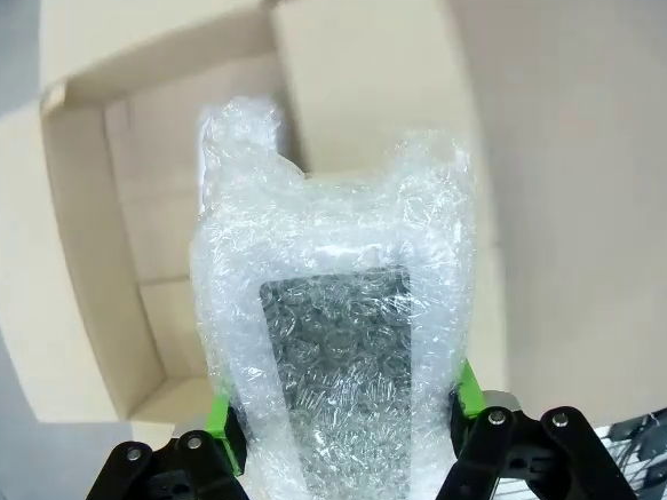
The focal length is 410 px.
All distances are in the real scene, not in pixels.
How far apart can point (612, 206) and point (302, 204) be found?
392mm

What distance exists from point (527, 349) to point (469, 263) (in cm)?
35.5

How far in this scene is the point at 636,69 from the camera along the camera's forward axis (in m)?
0.325

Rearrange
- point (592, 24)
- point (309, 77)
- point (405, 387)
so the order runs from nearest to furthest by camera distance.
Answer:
point (405, 387), point (309, 77), point (592, 24)

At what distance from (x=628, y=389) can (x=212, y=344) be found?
50.5 centimetres

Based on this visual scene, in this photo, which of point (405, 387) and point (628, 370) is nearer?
point (405, 387)

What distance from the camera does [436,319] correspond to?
0.113 meters

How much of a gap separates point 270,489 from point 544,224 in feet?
1.172

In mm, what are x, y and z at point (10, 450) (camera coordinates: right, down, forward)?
(-691, 420, 610)

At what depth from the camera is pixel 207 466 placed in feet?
0.287

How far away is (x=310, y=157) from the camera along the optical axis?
0.291 m

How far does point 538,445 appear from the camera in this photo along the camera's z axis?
0.292 ft

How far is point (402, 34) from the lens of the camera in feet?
0.870

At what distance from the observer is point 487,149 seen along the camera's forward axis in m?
0.371

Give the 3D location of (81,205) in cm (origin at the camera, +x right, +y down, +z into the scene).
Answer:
(-26.0, -4.8, 37.2)

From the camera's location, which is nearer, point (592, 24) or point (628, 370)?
point (592, 24)

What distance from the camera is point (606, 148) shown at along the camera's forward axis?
0.350 meters

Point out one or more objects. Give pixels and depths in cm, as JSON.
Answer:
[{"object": "bubble-wrapped clock", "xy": [339, 351], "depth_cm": 11.4}, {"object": "open cardboard box", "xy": [82, 284], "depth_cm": 36.2}]
